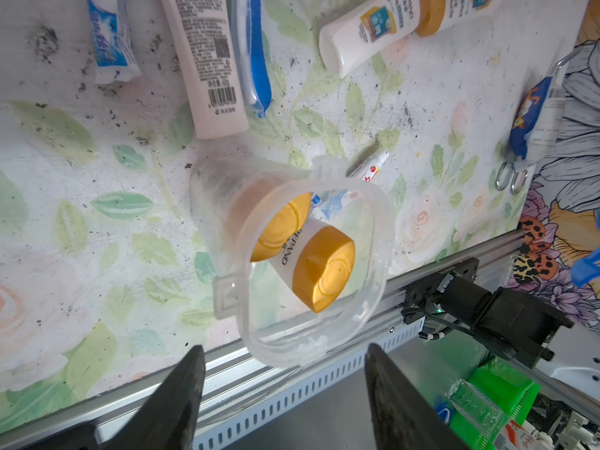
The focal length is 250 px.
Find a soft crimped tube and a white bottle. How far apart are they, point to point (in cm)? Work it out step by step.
Soft crimped tube: pixel (117, 68), depth ~ 14.9 cm
White bottle: pixel (197, 19), depth ~ 15.2 cm
Difference in the image plane ~ 5.4 cm
Depth difference = 15.2 - 14.9 = 0.3 cm
Distance = sqrt(difference in the image plane**2 + depth difference**2) = sqrt(5.4**2 + 0.3**2) = 5.4 cm
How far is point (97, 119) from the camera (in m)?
0.162
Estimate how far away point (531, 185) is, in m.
0.569
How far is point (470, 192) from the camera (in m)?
0.415
